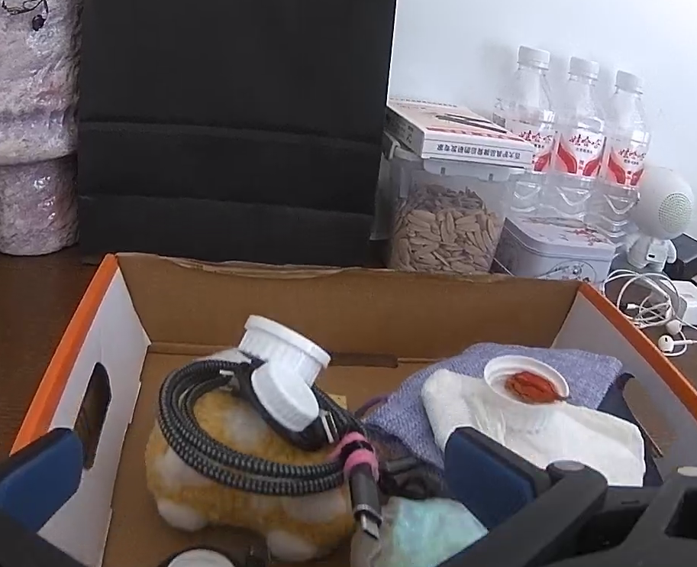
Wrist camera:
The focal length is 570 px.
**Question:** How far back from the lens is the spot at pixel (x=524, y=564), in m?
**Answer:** 0.067 m

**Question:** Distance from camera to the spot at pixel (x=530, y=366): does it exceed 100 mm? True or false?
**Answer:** true

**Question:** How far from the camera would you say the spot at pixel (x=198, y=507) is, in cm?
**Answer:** 21.8 cm

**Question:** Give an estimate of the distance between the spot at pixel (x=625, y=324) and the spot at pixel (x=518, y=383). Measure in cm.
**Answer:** 13.4 cm

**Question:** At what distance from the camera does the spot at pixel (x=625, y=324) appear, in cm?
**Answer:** 33.9 cm

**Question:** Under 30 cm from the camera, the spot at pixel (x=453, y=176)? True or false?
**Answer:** false

